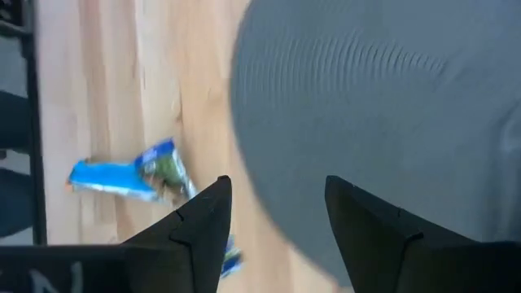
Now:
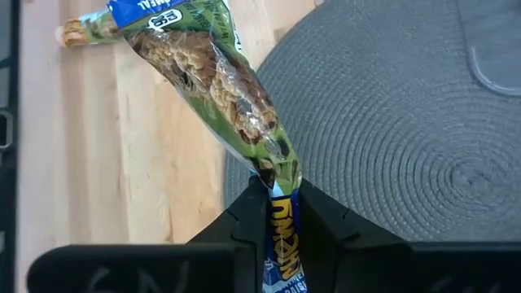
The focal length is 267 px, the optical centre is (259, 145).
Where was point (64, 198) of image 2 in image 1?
[83, 83]
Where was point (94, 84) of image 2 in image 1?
out of view
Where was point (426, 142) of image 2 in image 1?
[426, 39]
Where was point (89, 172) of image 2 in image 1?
[106, 60]
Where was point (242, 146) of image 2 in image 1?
moved
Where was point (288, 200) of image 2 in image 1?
moved
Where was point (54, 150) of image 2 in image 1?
[72, 39]
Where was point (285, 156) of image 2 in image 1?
moved
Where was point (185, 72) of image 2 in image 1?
moved
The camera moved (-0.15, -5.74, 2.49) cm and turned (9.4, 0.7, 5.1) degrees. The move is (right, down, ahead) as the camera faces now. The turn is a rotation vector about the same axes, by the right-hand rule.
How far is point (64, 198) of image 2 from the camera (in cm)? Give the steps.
In image 1: (83, 83)
Lens distortion: small
With the camera's turn undone = (83, 83) rotated by (-9.4, -0.7, -5.1) degrees = (79, 143)
Shift in y = 143 − 198 = -55 px
Pixels from centre = 143 − 145 = -2 px
Depth = (focal length × move down − pixels from centre × move ahead) ÷ shift = (267 × (-5.74) − (-2) × 2.49) ÷ (-55) = (-1532.58 − (-4.98)) ÷ (-55) = -1527.6 ÷ (-55) = 27.8 cm
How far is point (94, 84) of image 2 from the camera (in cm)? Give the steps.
In image 1: out of view, so can't triangulate
Depth by eye ≈ 29.5 cm
